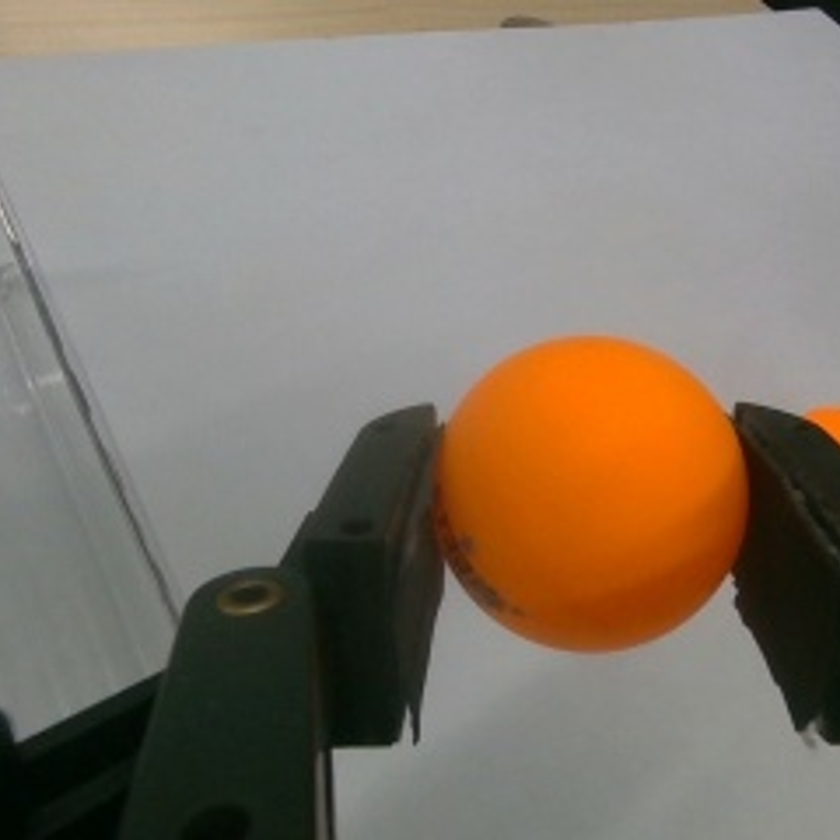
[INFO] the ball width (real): 0.032 metres
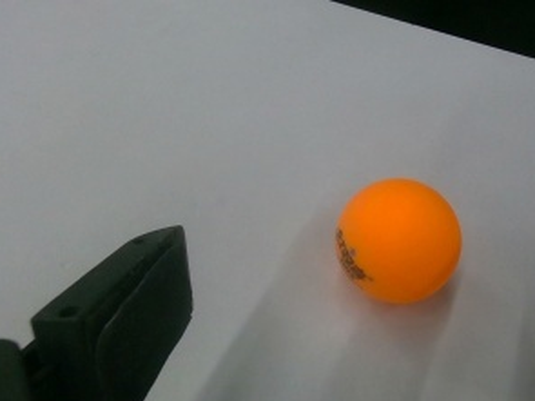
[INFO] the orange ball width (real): 0.038 metres
